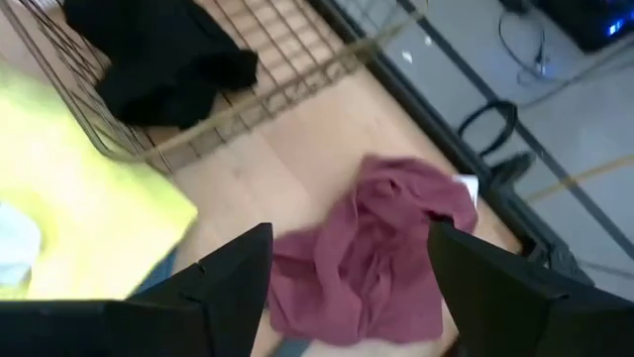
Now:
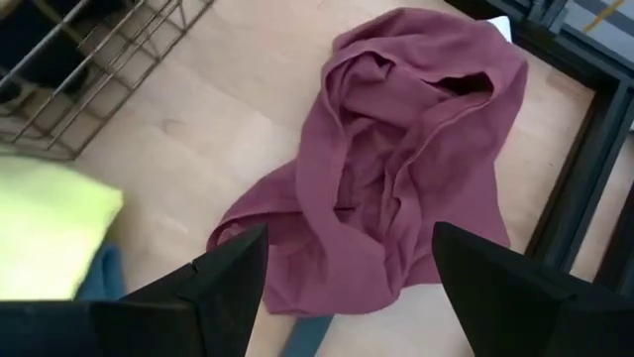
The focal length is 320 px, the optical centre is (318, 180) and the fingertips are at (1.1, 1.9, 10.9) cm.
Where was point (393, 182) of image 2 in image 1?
[378, 263]
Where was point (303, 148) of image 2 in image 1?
[328, 222]
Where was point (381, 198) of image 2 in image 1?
[367, 271]
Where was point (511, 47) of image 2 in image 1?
[473, 203]
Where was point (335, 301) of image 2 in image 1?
[320, 330]
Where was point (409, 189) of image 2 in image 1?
[387, 272]
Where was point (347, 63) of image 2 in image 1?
[374, 181]
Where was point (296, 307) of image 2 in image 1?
[294, 328]
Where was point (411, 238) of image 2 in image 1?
[380, 304]
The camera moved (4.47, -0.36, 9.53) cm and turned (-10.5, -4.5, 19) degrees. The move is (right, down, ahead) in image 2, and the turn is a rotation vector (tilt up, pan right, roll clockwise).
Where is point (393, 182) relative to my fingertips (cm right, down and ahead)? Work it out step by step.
In image 1: (378, 263)
Lens distortion: small
Without the rotation = (378, 263) rotated by (10.5, 4.5, -19) degrees = (417, 177)
Disparity in x = 417 - 393 = 24 px
Pixels from centre = 417 - 318 = 99 px
Depth = (focal length × move right - pixels from centre × move ahead) / disparity = (320 × 4.47 - 99 × 9.53) / 24 = (1430.4 - 943.47) / 24 = 486.93 / 24 = 20.3 cm
Right of the camera = (x - centre x) × depth / focal length = (393 - 318) × 20.3 / 320 = 4.8 cm
Down from the camera = (y - centre y) × depth / focal length = (182 - 180) × 20.3 / 320 = 0.1 cm
Offset = (right, down, depth) - fingertips = (4.8, 0.1, 20.3) - (1.1, 1.9, 10.9) = (3.7, -1.8, 9.4) cm
Would the fingertips close on that exact spot? no
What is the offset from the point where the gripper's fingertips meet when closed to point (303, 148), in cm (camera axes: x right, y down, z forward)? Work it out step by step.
In image 1: (328, 222)
Lens distortion: small
Without the rotation = (328, 222) rotated by (10.5, 4.5, -19) degrees = (356, 155)
Disparity in x = 356 - 303 = 53 px
Pixels from centre = 356 - 318 = 38 px
Depth = (focal length × move right - pixels from centre × move ahead) / disparity = (320 × 4.47 - 38 × 9.53) / 53 = (1430.4 - 362.14) / 53 = 1068.26 / 53 = 20.2 cm
Right of the camera = (x - centre x) × depth / focal length = (303 - 318) × 20.2 / 320 = -0.9 cm
Down from the camera = (y - centre y) × depth / focal length = (148 - 180) × 20.2 / 320 = -2.0 cm
Offset = (right, down, depth) - fingertips = (-0.9, -2.0, 20.2) - (1.1, 1.9, 10.9) = (-2.0, -3.9, 9.3) cm
Would the fingertips close on that exact spot? no
